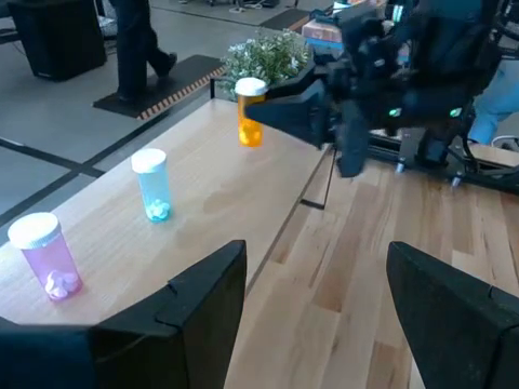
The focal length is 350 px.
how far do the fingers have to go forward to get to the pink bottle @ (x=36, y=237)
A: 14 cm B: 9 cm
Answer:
B
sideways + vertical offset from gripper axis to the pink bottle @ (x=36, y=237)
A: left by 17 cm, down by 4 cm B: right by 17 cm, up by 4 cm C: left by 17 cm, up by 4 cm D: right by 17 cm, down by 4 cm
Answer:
A
